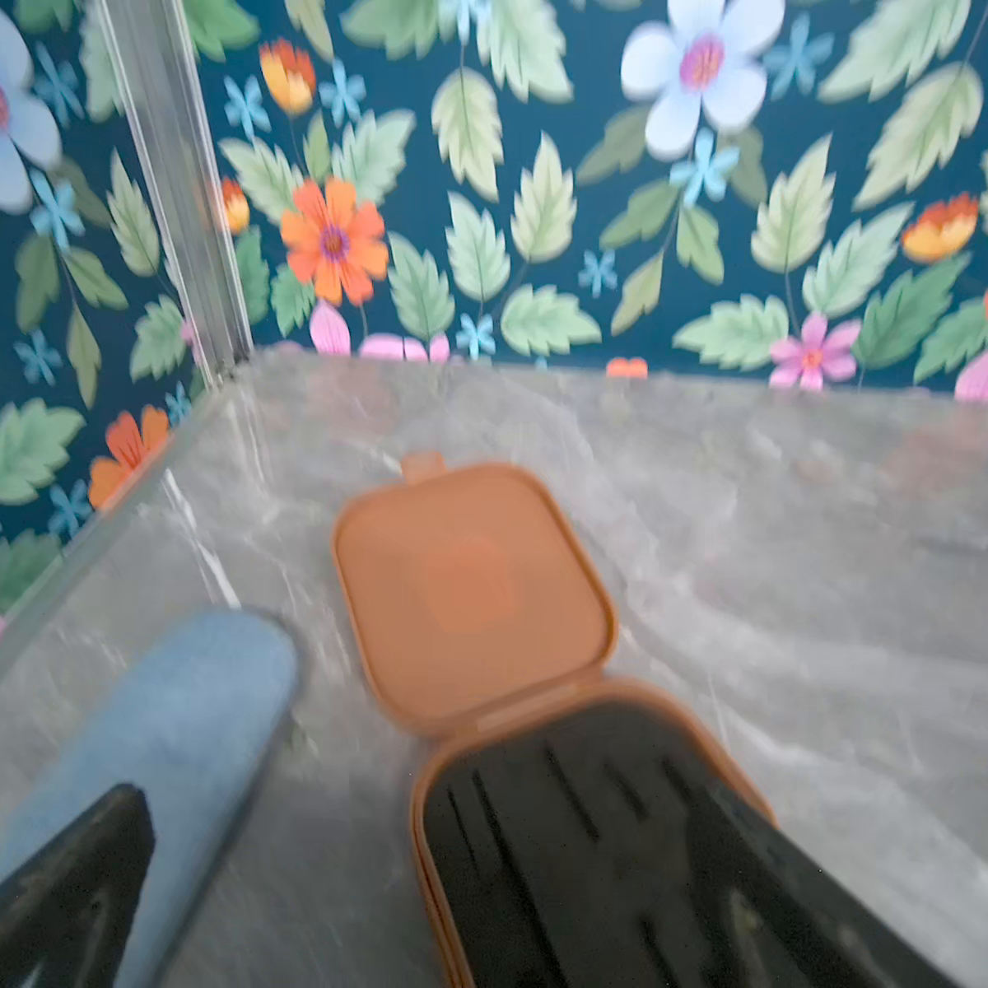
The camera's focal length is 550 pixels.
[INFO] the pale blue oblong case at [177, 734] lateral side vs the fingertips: left
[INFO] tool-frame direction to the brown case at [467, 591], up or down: down
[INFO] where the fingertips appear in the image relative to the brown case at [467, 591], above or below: below
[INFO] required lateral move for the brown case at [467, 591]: right
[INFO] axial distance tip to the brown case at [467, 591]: 12.6 cm
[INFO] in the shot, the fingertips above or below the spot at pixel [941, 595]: below
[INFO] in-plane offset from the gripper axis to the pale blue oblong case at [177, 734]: 8.5 cm to the left, 6.4 cm down
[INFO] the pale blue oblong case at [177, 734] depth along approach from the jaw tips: 7.1 cm
